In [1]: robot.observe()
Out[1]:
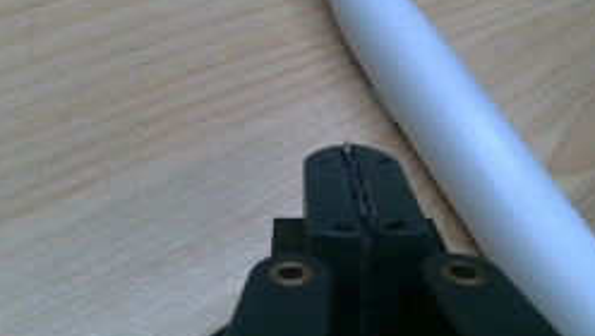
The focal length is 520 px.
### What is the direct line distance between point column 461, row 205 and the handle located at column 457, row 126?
roughly 2.1 centimetres

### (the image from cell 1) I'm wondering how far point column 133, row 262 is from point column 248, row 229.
About 3.0 centimetres apart.

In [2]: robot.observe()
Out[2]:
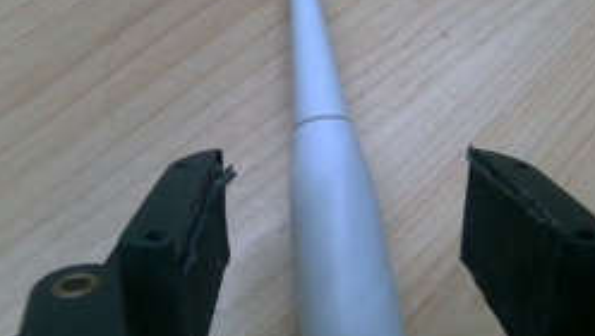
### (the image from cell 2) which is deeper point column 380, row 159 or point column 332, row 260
Point column 380, row 159, I'd say.

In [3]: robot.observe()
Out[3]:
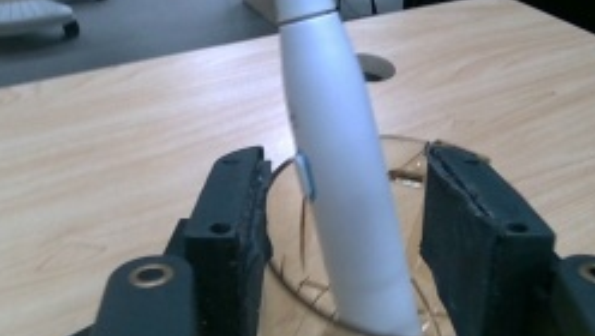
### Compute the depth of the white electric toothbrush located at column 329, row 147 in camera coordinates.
I'd estimate 10.5 centimetres.

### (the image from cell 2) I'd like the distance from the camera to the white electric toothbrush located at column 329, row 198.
Maybe 13.6 centimetres.

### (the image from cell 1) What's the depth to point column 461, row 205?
14.0 centimetres from the camera.

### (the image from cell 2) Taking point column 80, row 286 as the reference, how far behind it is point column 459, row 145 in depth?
Roughly 8.5 centimetres.

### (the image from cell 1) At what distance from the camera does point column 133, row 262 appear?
Its depth is about 13.0 centimetres.

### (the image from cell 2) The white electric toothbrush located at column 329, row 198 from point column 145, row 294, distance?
~7.1 centimetres

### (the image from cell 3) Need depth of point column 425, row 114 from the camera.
37.1 centimetres.

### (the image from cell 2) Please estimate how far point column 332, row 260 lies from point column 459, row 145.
Roughly 5.5 centimetres in a straight line.

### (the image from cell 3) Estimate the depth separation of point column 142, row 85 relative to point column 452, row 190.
I'd say 29.2 centimetres.

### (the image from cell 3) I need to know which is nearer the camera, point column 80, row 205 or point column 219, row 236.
Looks like point column 219, row 236.

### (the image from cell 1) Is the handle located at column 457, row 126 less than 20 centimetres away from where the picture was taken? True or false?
true

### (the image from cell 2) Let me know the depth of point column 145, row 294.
Its depth is about 7.2 centimetres.

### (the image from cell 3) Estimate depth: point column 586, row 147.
Around 35.0 centimetres.

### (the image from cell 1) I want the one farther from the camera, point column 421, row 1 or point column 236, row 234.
I'd go with point column 421, row 1.

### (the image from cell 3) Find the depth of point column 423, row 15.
51.8 centimetres, roughly.

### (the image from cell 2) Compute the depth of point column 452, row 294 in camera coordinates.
Its depth is about 14.2 centimetres.

